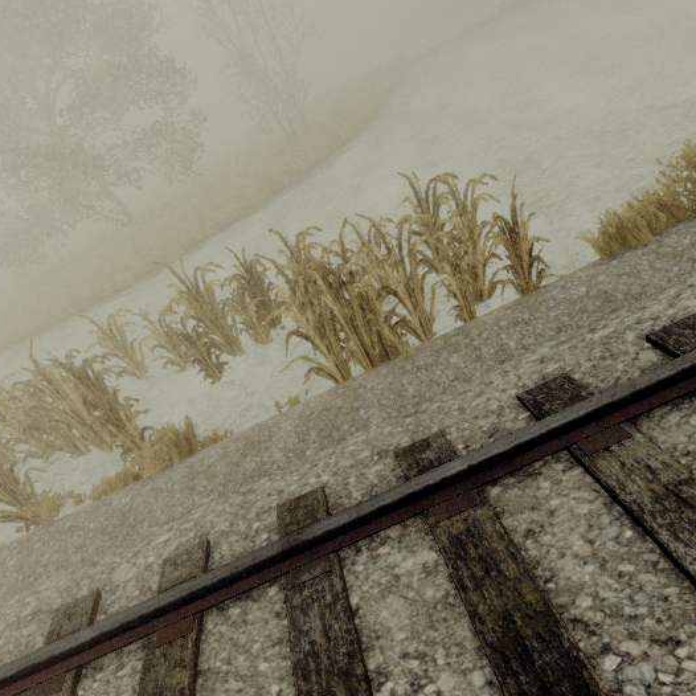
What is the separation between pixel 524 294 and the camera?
16.0ft

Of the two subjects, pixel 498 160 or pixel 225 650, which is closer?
pixel 225 650

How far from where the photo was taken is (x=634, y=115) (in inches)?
352

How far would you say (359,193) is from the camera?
1234 cm

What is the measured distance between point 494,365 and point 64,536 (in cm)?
461

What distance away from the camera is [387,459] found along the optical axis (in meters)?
3.21

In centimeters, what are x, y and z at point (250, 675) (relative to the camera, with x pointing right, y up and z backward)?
(-56, -188, -236)

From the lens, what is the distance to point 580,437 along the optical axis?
8.84 ft

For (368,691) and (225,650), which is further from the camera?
(225,650)

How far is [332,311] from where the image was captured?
4988mm

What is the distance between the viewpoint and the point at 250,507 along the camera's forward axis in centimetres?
336

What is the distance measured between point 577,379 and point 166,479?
3919 mm

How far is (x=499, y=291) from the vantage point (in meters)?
6.03

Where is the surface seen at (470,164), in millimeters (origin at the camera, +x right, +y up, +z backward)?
(2927, 4429, -10541)

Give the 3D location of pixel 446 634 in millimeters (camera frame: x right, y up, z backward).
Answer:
(502, -1479, -2182)

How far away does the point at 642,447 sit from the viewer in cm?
252

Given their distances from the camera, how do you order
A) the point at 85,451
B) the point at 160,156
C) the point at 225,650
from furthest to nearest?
the point at 160,156 > the point at 85,451 > the point at 225,650

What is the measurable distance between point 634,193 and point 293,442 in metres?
6.36

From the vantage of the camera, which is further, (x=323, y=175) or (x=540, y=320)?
(x=323, y=175)

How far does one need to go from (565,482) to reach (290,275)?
7.88 m

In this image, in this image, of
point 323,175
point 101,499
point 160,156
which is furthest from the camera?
point 160,156

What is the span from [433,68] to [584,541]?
102ft
